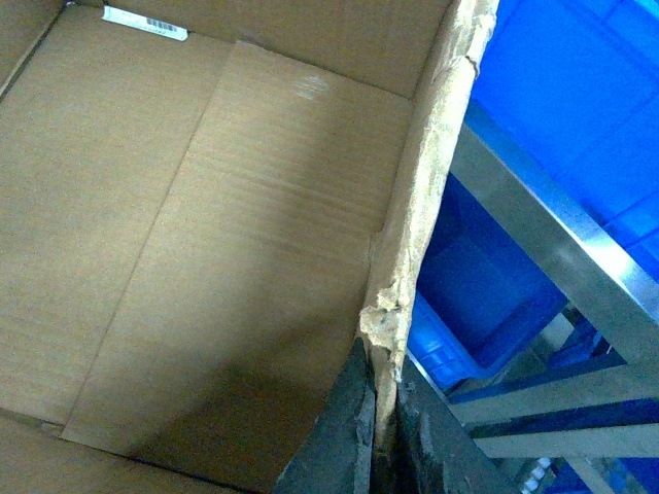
How far is point (107, 274) away from point (193, 165) in millimeters?
91
How far is point (609, 339) away from point (409, 406) in millimeters?
405
How far is point (92, 366) away from point (196, 86) in millimeters?
207
How much distance separates the camera from point (92, 366) in millimeters?
238
Is the distance from the camera to point (193, 165) smaller than the distance from the camera to point (609, 339)?
Yes
